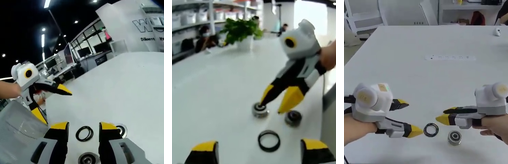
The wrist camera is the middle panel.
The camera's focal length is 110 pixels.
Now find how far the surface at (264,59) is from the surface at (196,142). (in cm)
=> It comes to 56.9cm.
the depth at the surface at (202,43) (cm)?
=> Approximately 169.4cm.
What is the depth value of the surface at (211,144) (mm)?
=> Estimated at 87mm.
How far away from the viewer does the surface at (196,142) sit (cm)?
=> I'd say 18.7cm.
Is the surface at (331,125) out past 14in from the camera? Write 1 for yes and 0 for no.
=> 0
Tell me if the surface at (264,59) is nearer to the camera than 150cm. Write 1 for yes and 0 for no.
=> 1
